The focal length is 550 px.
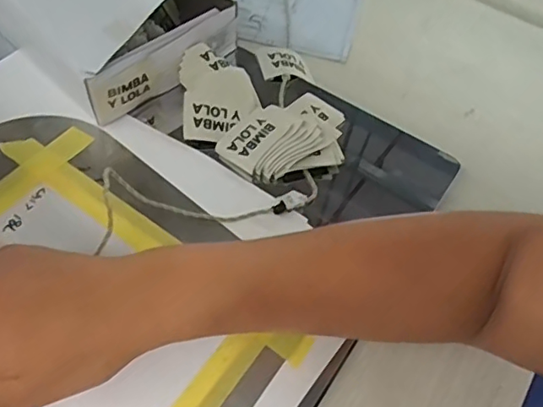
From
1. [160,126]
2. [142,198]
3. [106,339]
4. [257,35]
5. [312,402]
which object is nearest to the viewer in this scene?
[106,339]

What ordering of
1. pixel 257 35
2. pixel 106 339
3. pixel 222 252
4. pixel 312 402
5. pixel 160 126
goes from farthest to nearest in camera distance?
pixel 257 35
pixel 160 126
pixel 312 402
pixel 222 252
pixel 106 339

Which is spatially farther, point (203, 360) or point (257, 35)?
point (257, 35)

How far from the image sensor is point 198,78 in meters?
0.468

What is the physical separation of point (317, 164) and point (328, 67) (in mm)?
144

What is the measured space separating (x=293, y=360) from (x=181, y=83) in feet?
0.857

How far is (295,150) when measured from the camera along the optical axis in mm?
441

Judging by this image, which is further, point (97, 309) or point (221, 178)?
point (221, 178)

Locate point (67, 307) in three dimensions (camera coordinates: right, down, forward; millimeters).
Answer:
(-99, 51, 268)

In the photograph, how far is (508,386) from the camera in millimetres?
374

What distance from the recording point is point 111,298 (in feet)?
0.899

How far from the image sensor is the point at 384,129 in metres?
0.476

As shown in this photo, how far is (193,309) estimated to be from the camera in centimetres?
28.3

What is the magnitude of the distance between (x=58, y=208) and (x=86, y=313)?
162 millimetres

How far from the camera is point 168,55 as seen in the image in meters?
0.462

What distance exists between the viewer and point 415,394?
1.205 feet

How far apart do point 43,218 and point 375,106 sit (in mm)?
301

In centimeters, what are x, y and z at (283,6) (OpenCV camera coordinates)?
(1.3, -21.3, 59.5)

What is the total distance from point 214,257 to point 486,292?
0.510ft

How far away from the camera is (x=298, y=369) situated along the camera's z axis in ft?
1.159

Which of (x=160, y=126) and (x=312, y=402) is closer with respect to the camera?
(x=312, y=402)

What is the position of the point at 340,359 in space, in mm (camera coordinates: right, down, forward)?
(45, 101, 358)

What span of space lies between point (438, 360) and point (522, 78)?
1.184ft
